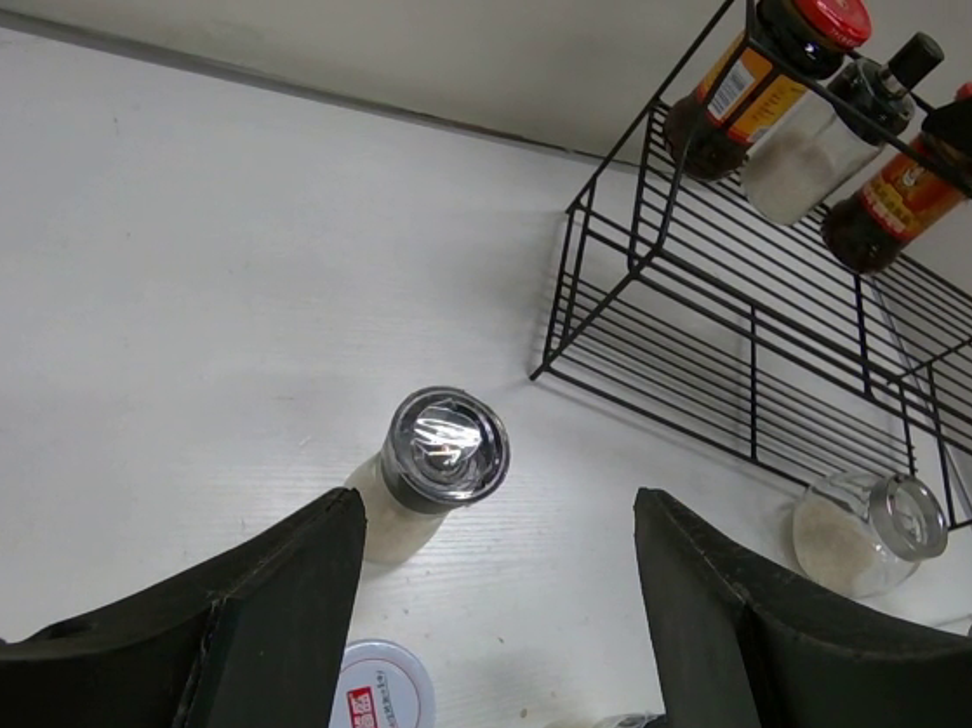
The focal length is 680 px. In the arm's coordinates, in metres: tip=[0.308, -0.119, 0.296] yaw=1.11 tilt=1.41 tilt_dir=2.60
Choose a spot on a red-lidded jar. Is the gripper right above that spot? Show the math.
Red-lidded jar: pixel (811, 33)
Where the gripper would land: (291, 679)
Offset right in the image ~ 0.202 m
Offset up in the image ~ 0.337 m
Image right, in the arm's axes = (cos(yaw), sin(yaw)) = (cos(1.11), sin(1.11)) = (0.445, 0.896)
Image up, in the arm's axes = (-sin(yaw), cos(yaw)) = (-0.896, 0.445)
Move = offset right * image right + offset up * image up = 0.202 * (0.445, 0.896) + 0.337 * (-0.896, 0.445) = (-0.212, 0.331) m
Target = tip + move = (0.308, -0.119) + (-0.212, 0.331) = (0.096, 0.212) m
Length of the move = sqrt((-0.212)**2 + 0.331**2) = 0.393 m
Lined up (within 0.02 m)? 0.393 >= 0.02, so no
